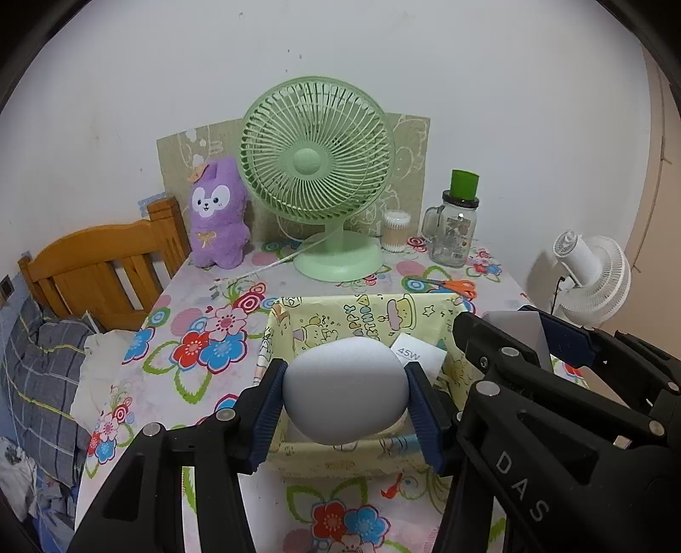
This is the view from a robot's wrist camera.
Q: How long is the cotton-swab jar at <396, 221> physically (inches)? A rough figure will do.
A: about 3 inches
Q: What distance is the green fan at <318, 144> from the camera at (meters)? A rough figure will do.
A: about 0.27 meters
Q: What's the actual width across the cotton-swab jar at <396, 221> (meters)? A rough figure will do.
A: about 0.06 meters
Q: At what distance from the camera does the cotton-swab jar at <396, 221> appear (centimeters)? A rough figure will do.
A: about 49 centimeters
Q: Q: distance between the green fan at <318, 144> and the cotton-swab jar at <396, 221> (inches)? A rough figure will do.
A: about 10 inches
